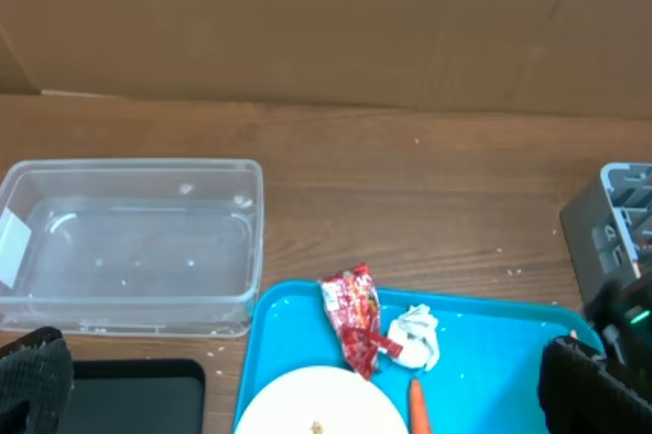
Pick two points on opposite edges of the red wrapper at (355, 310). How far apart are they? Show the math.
Real span ≈ 11.1 cm
Endpoints: (339, 272), (376, 361)
Span in pixels = √((376 - 339)² + (361 - 272)²) = 96 px
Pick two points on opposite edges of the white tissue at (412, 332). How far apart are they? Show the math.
Real span ≈ 6.8 cm
Endpoints: (410, 308), (416, 368)
Span in pixels = √((416 - 410)² + (368 - 308)²) = 60 px
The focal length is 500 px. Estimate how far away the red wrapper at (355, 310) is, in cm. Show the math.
Depth = focal length × real span / span in pixels = 500 × 11.1 / 96 = 57.8 cm
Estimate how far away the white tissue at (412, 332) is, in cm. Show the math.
Depth = focal length × real span / span in pixels = 500 × 6.8 / 60 = 56.7 cm
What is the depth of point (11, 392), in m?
0.077
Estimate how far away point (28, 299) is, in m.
0.517
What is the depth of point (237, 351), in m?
0.579
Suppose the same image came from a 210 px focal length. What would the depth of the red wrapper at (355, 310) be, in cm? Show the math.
Depth = focal length × real span / span in pixels = 210 × 11.1 / 96 = 24.3 cm
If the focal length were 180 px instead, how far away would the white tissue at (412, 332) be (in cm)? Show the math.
Depth = focal length × real span / span in pixels = 180 × 6.8 / 60 = 20.4 cm
